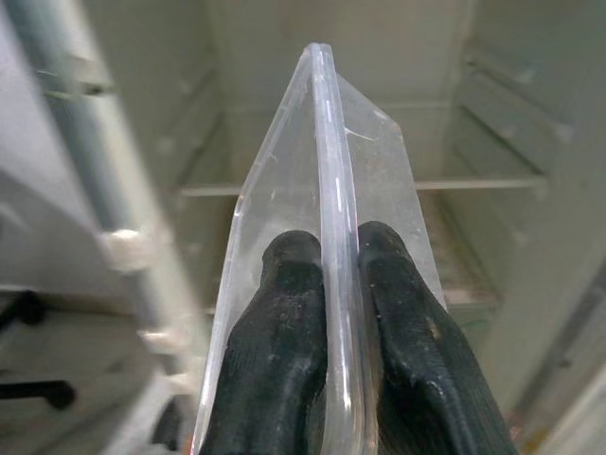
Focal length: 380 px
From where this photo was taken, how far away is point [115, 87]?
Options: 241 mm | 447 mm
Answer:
241 mm
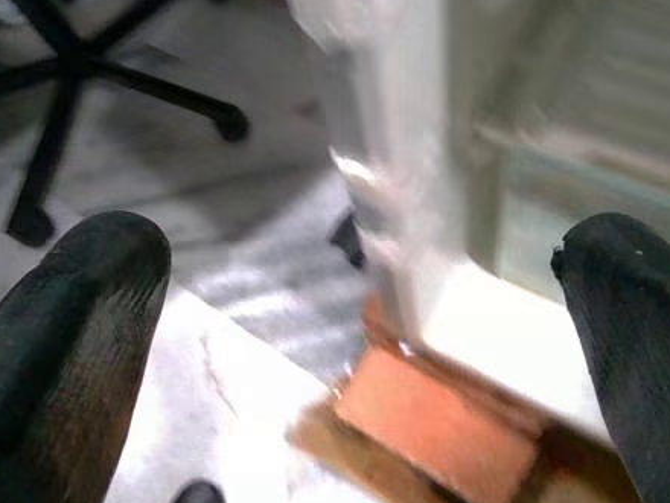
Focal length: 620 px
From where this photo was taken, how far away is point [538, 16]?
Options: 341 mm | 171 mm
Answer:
341 mm
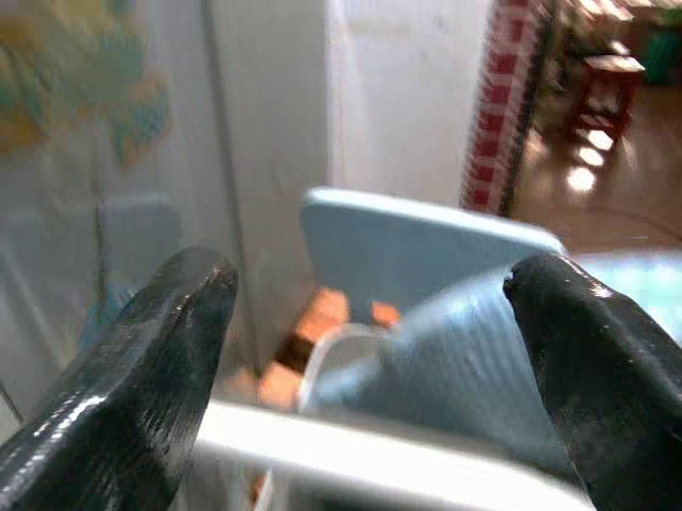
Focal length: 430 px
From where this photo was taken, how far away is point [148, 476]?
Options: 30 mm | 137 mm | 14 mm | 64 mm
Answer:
64 mm
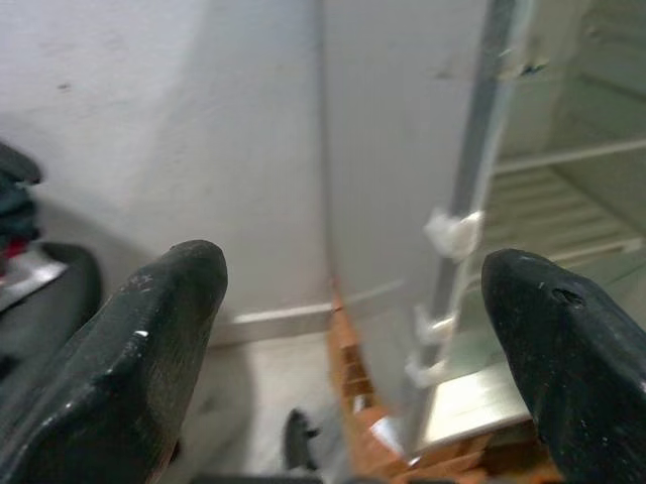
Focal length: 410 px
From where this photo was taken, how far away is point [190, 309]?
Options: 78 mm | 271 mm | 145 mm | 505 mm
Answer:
78 mm
